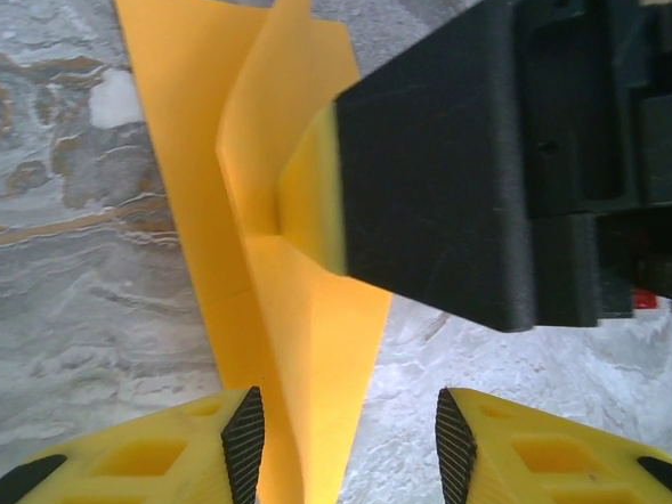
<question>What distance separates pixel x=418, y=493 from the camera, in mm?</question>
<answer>178 mm</answer>
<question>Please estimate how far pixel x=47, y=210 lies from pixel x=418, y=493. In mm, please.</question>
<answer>164 mm</answer>
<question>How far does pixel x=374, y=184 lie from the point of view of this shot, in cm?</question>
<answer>8.7 cm</answer>
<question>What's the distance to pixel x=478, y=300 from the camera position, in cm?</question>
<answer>7.8 cm</answer>
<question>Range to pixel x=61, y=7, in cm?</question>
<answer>12.0 cm</answer>
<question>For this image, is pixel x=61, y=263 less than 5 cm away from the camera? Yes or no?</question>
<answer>No</answer>
